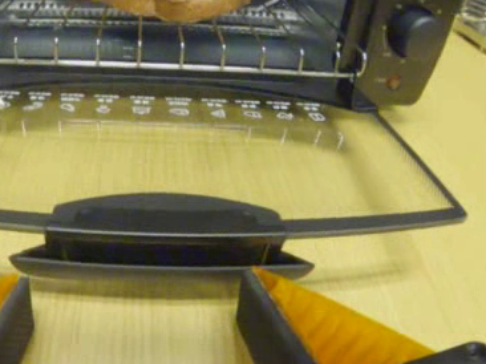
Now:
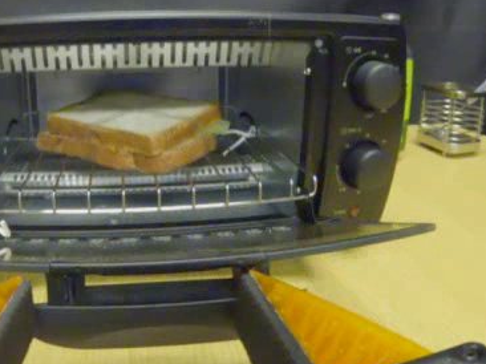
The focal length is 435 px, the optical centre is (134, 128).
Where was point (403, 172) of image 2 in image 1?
[446, 54]
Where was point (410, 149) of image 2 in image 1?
[453, 36]
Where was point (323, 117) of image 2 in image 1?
out of view
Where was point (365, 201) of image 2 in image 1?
[408, 73]
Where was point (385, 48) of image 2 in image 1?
out of view
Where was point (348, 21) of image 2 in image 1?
out of view
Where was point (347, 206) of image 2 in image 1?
[388, 75]
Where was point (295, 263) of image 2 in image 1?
[322, 131]
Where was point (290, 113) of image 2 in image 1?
out of view
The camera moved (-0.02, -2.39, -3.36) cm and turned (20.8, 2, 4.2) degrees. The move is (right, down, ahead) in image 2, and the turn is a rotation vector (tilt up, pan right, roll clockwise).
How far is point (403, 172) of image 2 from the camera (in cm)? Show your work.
Same point in image 1: (446, 54)
Lens distortion: too large to triangulate
Estimated depth ≈ 44.5 cm
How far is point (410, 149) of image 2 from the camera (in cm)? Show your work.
Same point in image 1: (453, 36)
Lens distortion: too large to triangulate
Estimated depth ≈ 52.6 cm
